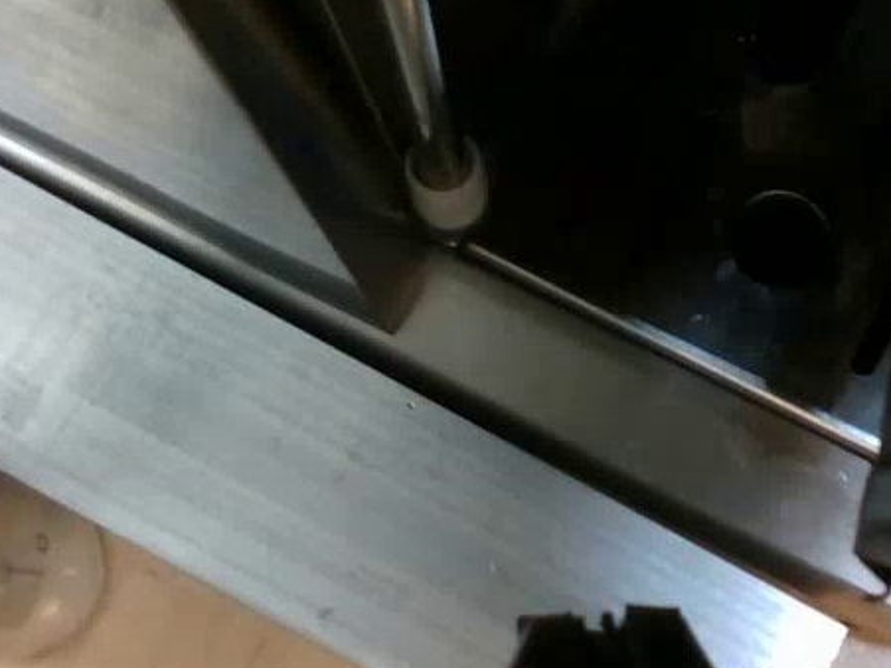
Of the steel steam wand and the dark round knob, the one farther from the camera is the dark round knob.
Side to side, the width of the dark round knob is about 20 millimetres.
